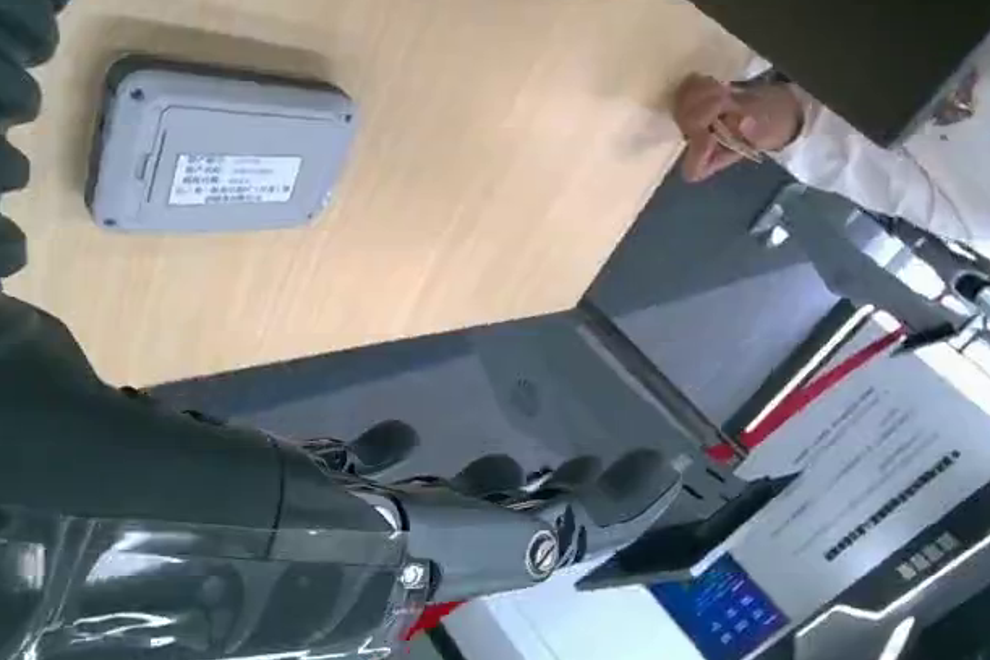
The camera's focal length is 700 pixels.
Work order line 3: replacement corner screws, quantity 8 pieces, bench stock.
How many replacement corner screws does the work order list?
The work order lists 8 pieces.
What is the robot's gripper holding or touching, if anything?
The gripper does not appear to be holding anything.
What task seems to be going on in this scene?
A robot seems to be working at a table, perhaps about to handle an item lying on it, while a person stands nearby.
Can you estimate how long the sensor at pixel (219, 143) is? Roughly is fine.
13cm
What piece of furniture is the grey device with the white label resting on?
Table
